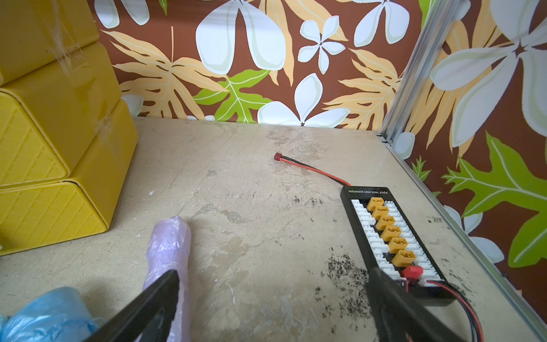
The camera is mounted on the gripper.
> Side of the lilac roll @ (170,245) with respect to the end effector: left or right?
left
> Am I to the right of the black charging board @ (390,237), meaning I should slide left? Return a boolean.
false
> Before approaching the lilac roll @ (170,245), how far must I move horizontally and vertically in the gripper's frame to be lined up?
left: 9.7 cm, then down: 5.2 cm
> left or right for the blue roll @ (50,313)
left
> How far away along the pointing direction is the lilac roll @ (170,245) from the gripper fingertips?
about 6.9 cm
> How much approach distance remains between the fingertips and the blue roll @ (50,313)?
about 1.7 cm
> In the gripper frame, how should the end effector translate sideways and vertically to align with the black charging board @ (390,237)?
right: 13.3 cm, then down: 7.2 cm
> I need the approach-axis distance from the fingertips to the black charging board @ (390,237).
about 10.2 cm
